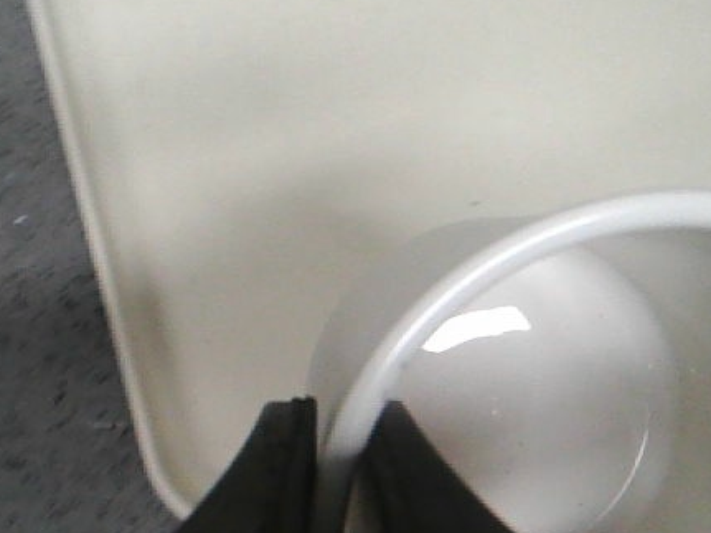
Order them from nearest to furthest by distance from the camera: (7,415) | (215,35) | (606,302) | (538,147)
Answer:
1. (606,302)
2. (7,415)
3. (215,35)
4. (538,147)

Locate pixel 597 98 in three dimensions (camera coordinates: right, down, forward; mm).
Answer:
(92, -64, 311)

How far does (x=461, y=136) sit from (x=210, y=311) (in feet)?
0.364

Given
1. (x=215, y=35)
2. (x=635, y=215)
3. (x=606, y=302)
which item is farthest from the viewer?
(x=215, y=35)

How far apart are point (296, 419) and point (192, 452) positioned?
15.4 cm

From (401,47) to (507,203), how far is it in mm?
69

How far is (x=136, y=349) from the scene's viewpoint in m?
0.251

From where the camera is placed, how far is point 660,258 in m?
0.157

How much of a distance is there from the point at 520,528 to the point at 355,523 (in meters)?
0.085

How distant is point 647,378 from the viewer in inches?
7.20

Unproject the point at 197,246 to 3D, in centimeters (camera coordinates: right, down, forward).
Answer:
(-5.3, -0.7, 26.8)

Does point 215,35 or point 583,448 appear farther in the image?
point 215,35

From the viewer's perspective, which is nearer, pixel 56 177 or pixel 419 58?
pixel 56 177

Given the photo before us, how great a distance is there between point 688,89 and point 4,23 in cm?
25.2

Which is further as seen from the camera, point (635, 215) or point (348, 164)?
point (348, 164)

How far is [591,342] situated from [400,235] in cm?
11.1

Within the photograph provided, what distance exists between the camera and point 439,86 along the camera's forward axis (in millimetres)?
298

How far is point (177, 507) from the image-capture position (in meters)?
0.240

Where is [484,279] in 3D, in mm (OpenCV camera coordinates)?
(17, 2, 106)

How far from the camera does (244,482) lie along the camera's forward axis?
0.093 m

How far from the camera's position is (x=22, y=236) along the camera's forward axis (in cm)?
25.7

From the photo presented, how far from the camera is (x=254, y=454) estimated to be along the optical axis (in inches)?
3.98

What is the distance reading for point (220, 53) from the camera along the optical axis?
281mm
